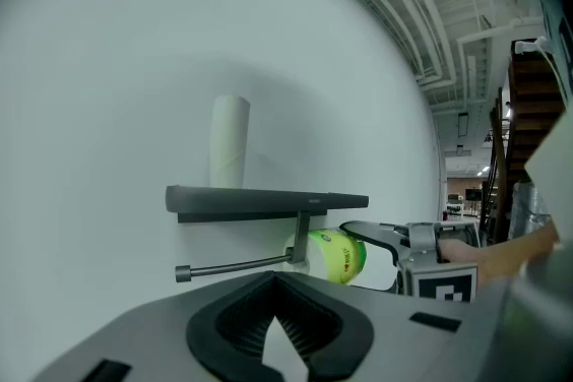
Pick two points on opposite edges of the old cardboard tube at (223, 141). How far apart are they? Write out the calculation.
Actual size ≈ 3.7 cm
Endpoints: (210, 140), (246, 143)
Apparent size = sqrt((246 - 210)^2 + (143 - 140)^2) = 36 px
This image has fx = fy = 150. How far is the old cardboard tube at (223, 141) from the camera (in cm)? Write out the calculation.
Distance = focal length * actual size / apparent size = 150 * 3.7 / 36 = 15.4 cm
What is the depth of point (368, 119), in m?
0.39
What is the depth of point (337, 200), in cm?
19.2
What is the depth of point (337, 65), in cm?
31.7
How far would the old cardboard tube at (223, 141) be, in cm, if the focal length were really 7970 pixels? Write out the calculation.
Distance = focal length * actual size / apparent size = 7970 * 3.7 / 36 = 819.1 cm
